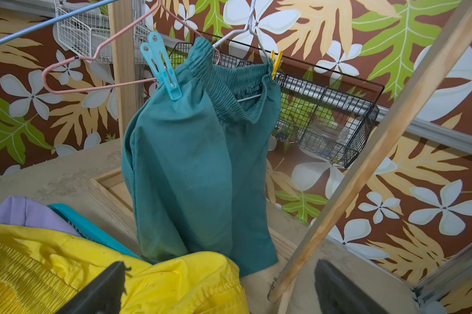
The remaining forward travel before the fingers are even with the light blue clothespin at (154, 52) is 5 inches.
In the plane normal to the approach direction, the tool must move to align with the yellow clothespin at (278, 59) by 5 inches right and 3 inches up.
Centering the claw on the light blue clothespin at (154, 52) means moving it 2 inches left and 4 inches up.
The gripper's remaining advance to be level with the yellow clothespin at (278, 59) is 16 inches.
